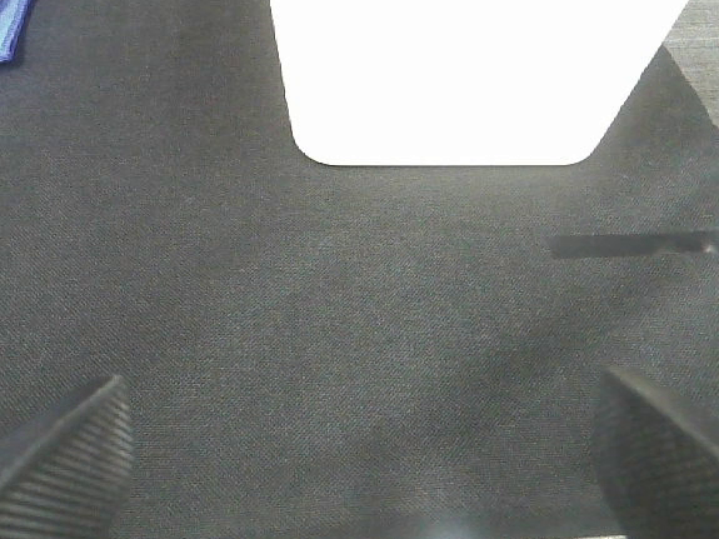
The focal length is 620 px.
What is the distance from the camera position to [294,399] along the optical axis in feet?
1.118

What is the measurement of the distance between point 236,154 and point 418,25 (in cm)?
17.1

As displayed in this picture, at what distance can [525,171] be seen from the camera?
1.444 ft

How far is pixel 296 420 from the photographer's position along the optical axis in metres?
0.334

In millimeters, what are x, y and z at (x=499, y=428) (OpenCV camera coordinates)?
(74, 84, 335)

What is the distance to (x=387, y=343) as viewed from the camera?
36.2 cm

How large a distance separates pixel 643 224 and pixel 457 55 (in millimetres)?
174

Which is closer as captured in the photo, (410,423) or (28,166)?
(410,423)

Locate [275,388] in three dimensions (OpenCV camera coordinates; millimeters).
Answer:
(-46, 65, 344)

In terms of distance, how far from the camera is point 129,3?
21.23 inches

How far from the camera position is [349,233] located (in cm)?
40.6

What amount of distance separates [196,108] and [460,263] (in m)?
0.232

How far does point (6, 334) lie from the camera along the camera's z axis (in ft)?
1.172

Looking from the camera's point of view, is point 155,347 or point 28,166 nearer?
point 155,347

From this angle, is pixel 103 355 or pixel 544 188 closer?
pixel 103 355

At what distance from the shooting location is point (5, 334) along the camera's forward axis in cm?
35.7

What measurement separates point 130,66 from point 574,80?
0.335 meters

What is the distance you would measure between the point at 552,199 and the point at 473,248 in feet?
0.237

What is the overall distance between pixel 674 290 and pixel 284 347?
0.239 meters

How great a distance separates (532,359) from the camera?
0.358 meters

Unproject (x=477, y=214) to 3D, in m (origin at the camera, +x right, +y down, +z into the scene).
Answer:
(0.079, -0.037, 0.417)
